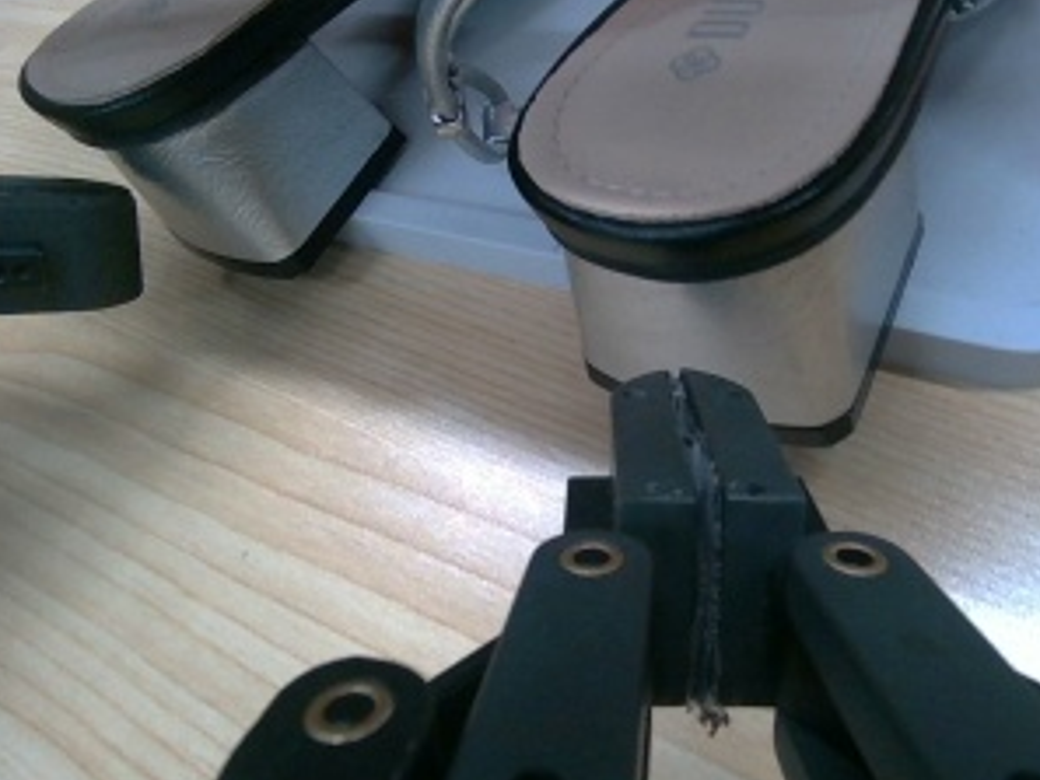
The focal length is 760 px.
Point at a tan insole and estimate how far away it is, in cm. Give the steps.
Location: (709, 103)
Endpoints: (537, 97), (877, 97)
Apparent size = 877 - 537 = 340 px
Actual size ≈ 4.9 cm
Depth = focal length × actual size / apparent size = 760 × 4.9 / 340 = 11.0 cm
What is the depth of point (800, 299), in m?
0.104
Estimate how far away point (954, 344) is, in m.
0.132
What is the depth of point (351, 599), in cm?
15.1
